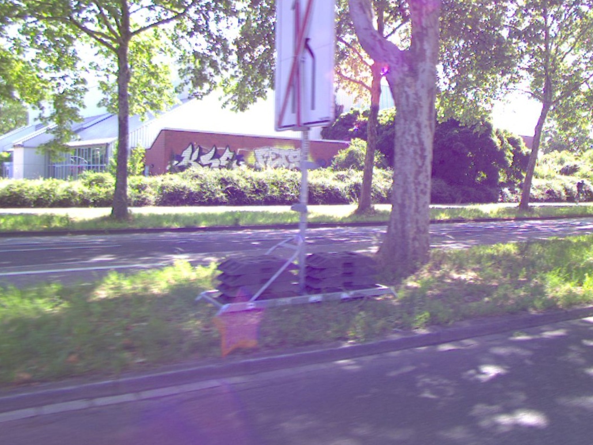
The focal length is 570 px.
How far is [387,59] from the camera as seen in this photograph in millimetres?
8158

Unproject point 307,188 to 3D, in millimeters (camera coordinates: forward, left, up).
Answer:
(30579, -616, 1799)

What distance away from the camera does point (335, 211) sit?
21.4 metres

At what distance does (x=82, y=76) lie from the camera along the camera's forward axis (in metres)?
22.7

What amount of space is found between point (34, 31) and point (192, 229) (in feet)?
37.5

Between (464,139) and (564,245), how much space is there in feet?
95.0

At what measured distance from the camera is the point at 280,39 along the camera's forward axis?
6453 millimetres

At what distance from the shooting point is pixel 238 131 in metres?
35.6

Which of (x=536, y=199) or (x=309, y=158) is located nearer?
(x=536, y=199)

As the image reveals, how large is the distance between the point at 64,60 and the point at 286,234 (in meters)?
13.1

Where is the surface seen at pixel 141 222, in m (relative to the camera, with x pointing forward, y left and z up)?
(17.31, 4.63, 0.02)

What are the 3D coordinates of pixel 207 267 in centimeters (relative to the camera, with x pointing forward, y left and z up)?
(730, 113, -53)

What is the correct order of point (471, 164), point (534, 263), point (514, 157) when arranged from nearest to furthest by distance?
point (534, 263), point (471, 164), point (514, 157)

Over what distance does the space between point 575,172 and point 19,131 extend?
4597cm

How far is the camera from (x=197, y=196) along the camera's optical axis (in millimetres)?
27790

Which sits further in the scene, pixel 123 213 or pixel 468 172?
pixel 468 172

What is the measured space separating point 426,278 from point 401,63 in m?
3.15

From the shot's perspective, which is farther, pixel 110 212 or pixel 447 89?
pixel 447 89

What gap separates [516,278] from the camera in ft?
23.5

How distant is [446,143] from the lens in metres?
39.6

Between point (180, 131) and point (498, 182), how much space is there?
72.6 feet

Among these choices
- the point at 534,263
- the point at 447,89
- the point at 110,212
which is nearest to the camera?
the point at 534,263

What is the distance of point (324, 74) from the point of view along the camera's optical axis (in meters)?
5.69
